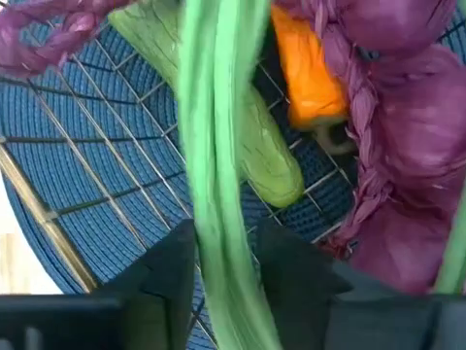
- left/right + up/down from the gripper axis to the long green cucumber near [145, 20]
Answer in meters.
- Aligning the claw with the long green cucumber near [145, 20] in the gripper frame takes 0.040 m left and 0.079 m up.
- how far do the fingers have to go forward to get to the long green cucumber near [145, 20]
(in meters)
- Projected onto the approach axis, the distance from the fingertips to the long green cucumber near [145, 20] comes to 0.101 m.
